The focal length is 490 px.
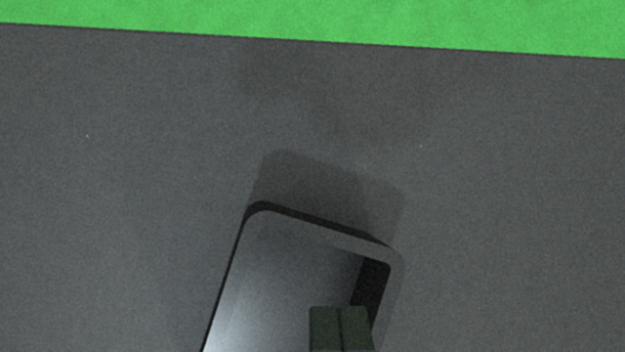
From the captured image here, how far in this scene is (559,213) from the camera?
276 millimetres

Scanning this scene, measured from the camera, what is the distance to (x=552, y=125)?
273 millimetres

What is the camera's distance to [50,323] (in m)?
0.241

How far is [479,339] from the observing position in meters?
0.272

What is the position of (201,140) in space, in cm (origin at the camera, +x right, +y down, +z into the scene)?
(-5.6, -1.8, 24.7)

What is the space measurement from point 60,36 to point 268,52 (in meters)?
0.101

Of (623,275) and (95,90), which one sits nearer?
(95,90)

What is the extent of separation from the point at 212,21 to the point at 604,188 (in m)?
0.925

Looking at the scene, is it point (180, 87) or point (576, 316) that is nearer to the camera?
point (180, 87)

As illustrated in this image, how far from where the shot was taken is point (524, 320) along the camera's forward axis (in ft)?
0.904

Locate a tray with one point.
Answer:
(299,281)

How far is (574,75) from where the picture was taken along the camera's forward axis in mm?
274

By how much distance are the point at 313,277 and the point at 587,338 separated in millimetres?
166

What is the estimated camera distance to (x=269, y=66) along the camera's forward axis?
25.1cm

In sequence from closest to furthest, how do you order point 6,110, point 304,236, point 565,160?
point 304,236, point 6,110, point 565,160

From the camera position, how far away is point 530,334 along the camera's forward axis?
27.6cm

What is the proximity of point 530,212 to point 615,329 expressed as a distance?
0.288ft

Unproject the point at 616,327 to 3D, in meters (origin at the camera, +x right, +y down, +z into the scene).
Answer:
(0.177, 0.088, 0.284)
